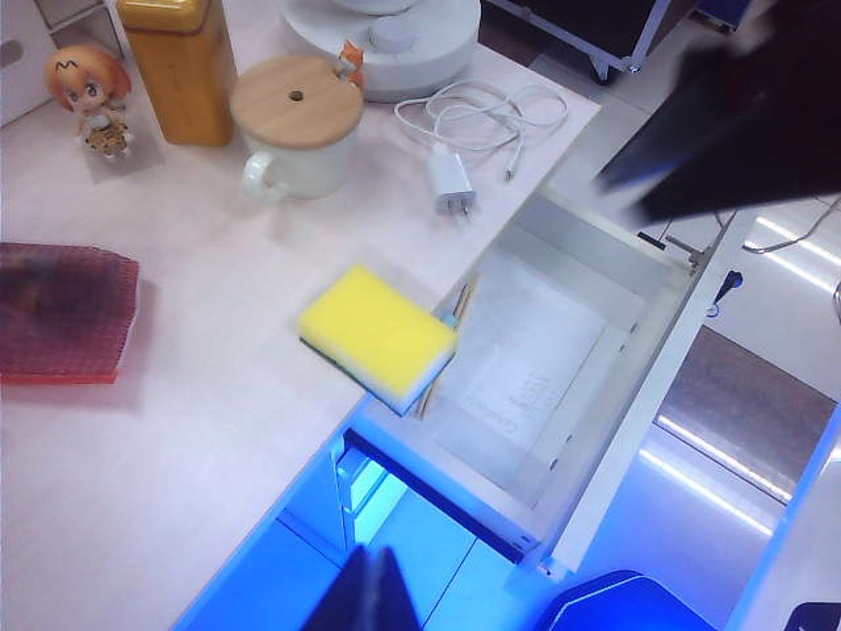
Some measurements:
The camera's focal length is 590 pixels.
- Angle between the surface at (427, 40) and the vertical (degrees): 88 deg
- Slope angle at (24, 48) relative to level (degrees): 88 deg
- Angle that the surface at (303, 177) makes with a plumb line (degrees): 12 deg
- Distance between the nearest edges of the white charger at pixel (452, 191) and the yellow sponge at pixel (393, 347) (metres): 0.11 m
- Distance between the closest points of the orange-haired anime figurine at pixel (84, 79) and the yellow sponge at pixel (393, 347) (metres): 0.23 m
